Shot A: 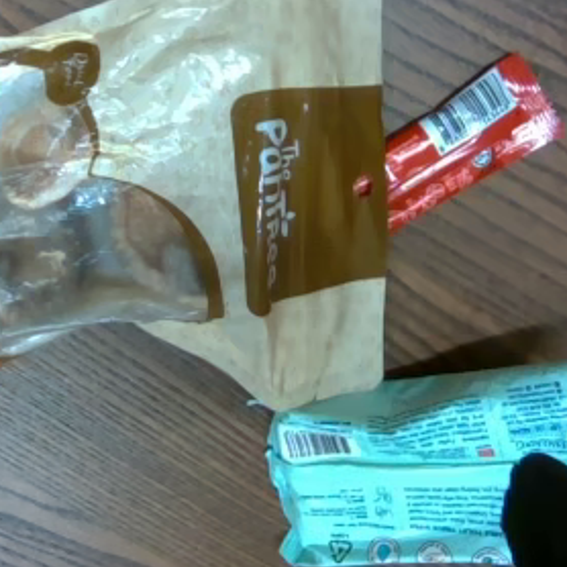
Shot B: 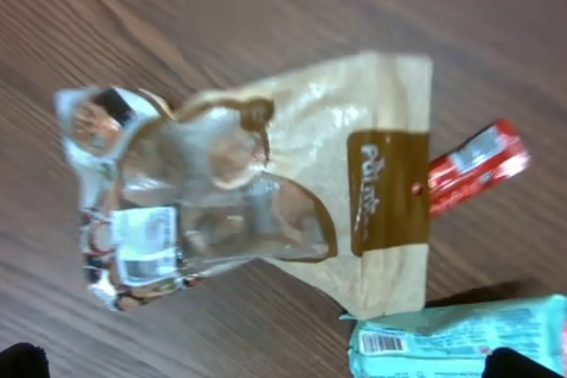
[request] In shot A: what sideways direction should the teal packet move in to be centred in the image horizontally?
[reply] left
